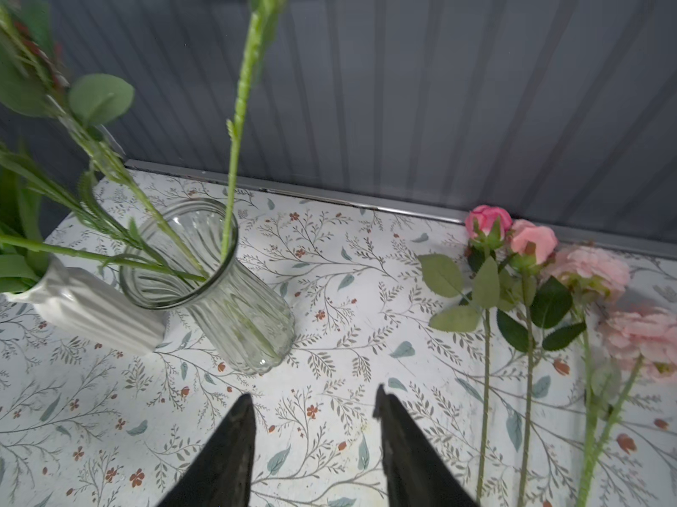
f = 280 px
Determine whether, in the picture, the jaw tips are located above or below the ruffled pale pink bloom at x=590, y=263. The jaw tips appear below the ruffled pale pink bloom at x=590, y=263 in the picture.
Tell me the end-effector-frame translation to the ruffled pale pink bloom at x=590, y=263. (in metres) In the gripper's frame, the offset from the fingertips to the ruffled pale pink bloom at x=590, y=263 is 0.296 m to the right, 0.065 m down and 0.213 m forward.
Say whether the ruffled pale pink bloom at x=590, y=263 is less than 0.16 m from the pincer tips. No
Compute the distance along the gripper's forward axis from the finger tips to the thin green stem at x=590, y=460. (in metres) Along the gripper's pointing direction, the thin green stem at x=590, y=460 lies ahead of the fingertips by 0.097 m.
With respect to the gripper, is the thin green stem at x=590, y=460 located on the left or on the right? Relative to the end effector, the thin green stem at x=590, y=460 falls on the right.
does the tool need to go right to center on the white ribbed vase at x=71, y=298 No
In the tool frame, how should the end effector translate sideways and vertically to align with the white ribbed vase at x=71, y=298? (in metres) To line the gripper up with the white ribbed vase at x=71, y=298 in its own frame, it should move 0.262 m to the left and 0.088 m down.
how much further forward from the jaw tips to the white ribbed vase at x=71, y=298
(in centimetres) Along the tool axis, the white ribbed vase at x=71, y=298 sits beyond the tool tip by 17.9 cm.
